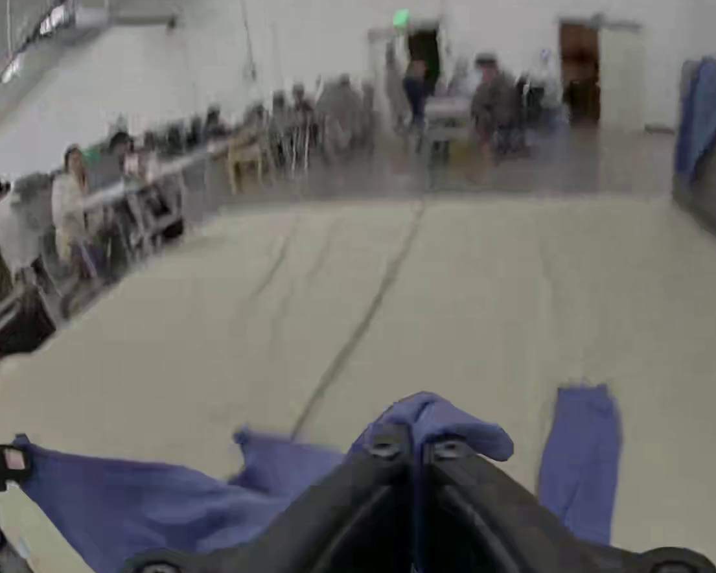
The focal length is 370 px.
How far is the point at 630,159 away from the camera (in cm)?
353.7

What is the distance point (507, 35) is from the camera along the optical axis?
5202 mm

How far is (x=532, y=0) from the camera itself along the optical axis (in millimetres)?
4682

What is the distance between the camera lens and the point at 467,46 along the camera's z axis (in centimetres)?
555.1

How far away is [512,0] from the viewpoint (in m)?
4.815

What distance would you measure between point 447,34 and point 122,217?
6.083m

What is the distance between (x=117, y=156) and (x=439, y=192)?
268.2 centimetres

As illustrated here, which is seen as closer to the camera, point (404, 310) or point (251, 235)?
point (404, 310)

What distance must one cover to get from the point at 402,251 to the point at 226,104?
27.861 feet

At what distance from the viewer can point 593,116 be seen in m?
5.381

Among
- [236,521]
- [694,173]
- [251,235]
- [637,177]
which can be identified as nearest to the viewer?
[236,521]

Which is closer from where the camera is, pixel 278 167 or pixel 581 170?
pixel 581 170

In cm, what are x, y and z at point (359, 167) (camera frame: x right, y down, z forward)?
(0.1, -154.8, 466.0)

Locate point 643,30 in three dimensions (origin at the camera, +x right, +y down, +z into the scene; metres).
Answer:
(4.919, -4.669, 4.107)

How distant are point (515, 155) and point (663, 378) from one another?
431.1cm

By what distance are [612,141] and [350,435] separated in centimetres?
605.2

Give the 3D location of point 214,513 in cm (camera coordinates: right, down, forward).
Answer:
(-17.4, 25.8, 35.8)

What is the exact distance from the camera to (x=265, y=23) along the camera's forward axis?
640.8 centimetres

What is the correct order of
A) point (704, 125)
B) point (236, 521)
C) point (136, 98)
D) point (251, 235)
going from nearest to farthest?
point (236, 521) < point (704, 125) < point (251, 235) < point (136, 98)

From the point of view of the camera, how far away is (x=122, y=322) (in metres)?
0.941

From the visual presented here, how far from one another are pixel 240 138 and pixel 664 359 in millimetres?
5626

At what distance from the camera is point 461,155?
3693 mm

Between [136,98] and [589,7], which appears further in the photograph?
[136,98]
